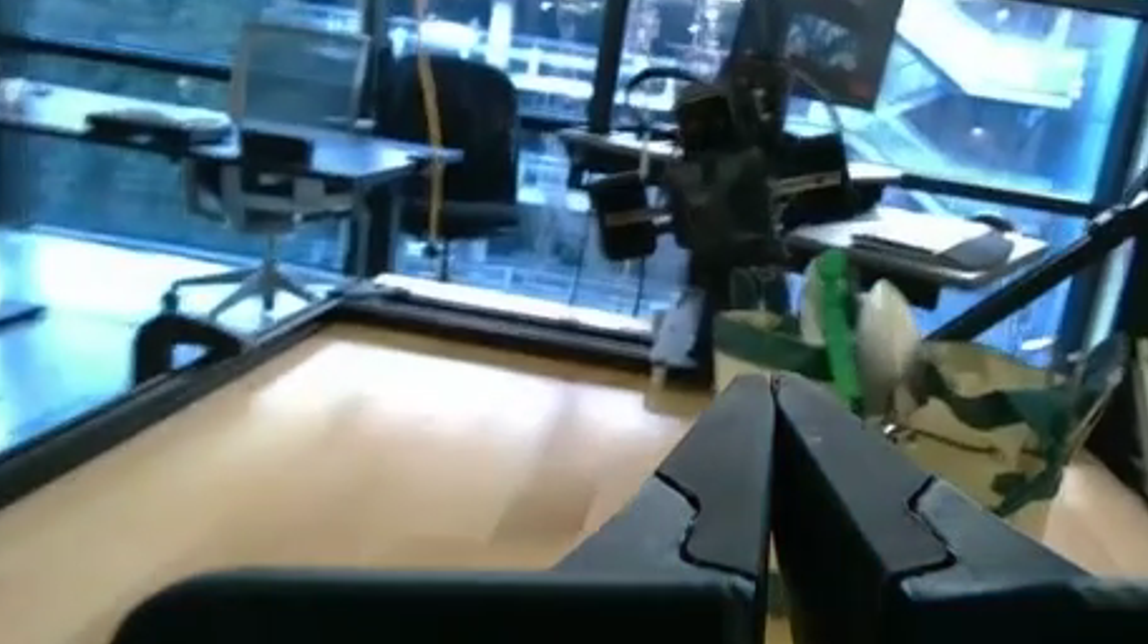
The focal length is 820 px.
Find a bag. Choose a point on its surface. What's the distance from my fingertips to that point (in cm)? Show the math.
Where the fingertips would meet: pixel (763, 410), depth ≈ 11.0 cm
Bag: pixel (995, 423), depth ≈ 41.2 cm
Ahead = object depth − fingertip depth = 41.2 − 11.0 = 30.2 cm
Right of the fingertips ≈ 14.6 cm
Down from the fingertips ≈ 6.0 cm
Straight-line distance = √(ahead² + right² + down²) = √(30.2² + 14.6² + 6.0²) = 34.1 cm
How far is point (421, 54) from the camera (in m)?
3.03
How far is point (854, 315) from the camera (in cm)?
44.1
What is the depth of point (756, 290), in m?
0.71
